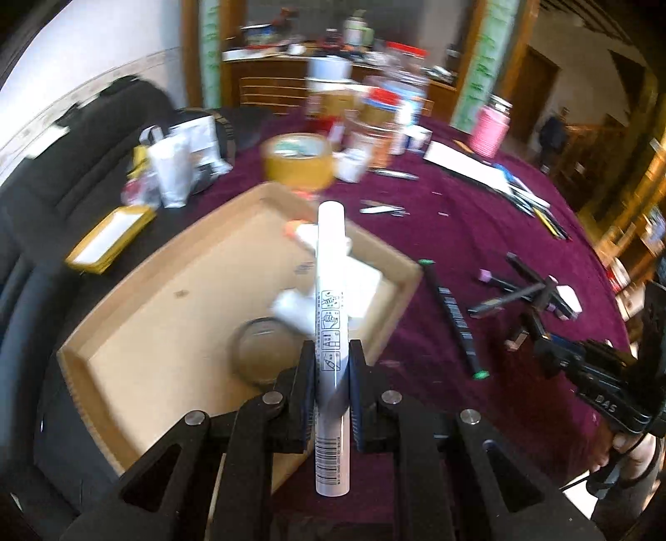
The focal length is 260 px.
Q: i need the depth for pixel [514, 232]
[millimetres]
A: 375
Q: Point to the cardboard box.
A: [137, 333]
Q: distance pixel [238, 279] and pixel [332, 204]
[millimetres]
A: 153
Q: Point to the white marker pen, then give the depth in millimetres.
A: [330, 291], 114 mm
